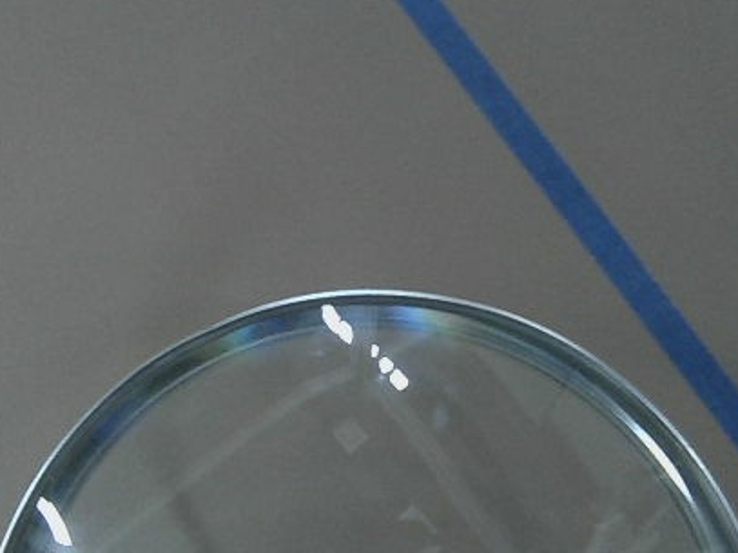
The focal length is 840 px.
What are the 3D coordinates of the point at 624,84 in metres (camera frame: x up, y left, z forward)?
(0.055, -0.074, 0.251)

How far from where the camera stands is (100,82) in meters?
0.251

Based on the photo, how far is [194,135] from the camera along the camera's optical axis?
250mm

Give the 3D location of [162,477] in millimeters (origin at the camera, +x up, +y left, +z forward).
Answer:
(-58, 60, 238)

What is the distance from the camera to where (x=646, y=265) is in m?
0.249

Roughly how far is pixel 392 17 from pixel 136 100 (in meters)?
0.080

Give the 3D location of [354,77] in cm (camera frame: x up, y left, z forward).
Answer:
(5.9, 0.4, 25.1)

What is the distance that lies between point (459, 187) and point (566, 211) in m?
0.032

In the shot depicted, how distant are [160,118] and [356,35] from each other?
6.3 centimetres

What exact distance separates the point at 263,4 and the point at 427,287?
97 millimetres

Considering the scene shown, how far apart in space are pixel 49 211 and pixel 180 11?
71 mm

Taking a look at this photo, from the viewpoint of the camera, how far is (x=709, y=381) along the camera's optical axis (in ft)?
0.811

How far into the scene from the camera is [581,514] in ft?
0.767

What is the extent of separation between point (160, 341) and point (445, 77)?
0.115m

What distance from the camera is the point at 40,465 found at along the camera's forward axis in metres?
0.248

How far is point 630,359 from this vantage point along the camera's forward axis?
0.247 metres

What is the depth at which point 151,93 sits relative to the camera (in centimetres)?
25.1

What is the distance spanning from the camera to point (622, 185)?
0.818 feet
